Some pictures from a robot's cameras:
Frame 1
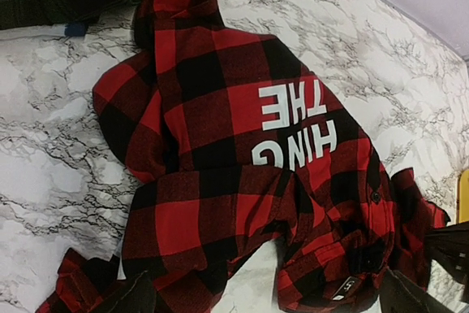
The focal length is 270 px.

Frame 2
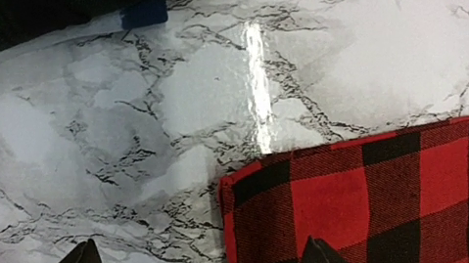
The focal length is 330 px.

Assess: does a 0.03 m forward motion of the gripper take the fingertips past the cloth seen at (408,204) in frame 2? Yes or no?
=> no
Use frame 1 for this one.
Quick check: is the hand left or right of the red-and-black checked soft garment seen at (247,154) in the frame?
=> right
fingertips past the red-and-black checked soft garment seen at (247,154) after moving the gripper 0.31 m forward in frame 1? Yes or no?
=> yes
